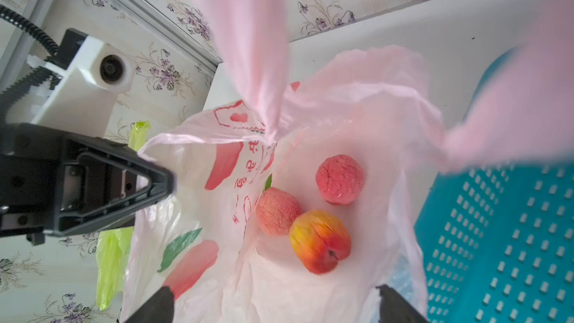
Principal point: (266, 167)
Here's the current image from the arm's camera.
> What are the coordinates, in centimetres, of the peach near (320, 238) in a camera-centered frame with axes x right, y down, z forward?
[5.4, 7.6, 26.8]
